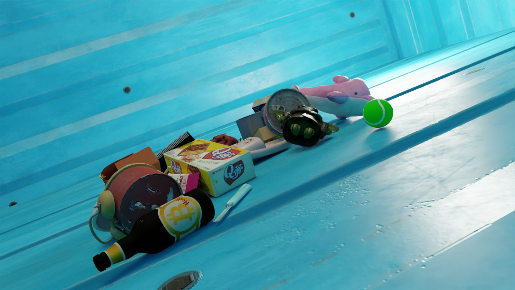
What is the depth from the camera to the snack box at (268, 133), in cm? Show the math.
Edges: (253, 135), (280, 136)
Physical size across the line of sight ≈ 8.3 cm
Apparent size = √((280 - 253)² + (136 - 135)²) = 27 px
Focal length ≈ 370 px
Depth = focal length · physical size / apparent size = 370 · 8.3 / 27 = 113.7 cm
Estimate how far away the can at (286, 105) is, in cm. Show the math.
Edges: (300, 92), (268, 127)
Physical size across the line of sight ≈ 13.3 cm
Apparent size = √((300 - 268)² + (127 - 92)²) = 47 px
Depth = focal length · physical size / apparent size = 370 · 13.3 / 47 = 104.7 cm
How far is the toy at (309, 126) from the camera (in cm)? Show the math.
Edges: (281, 127), (338, 127)
Physical size across the line of sight ≈ 14.4 cm
Apparent size = 338 - 281 = 57 px
Depth = focal length · physical size / apparent size = 370 · 14.4 / 57 = 93.5 cm
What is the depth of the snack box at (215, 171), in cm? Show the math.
Edges: (166, 165), (254, 166)
Physical size across the line of sight ≈ 20.0 cm
Apparent size = √((254 - 166)² + (166 - 165)²) = 88 px
Depth = focal length · physical size / apparent size = 370 · 20.0 / 88 = 84.1 cm
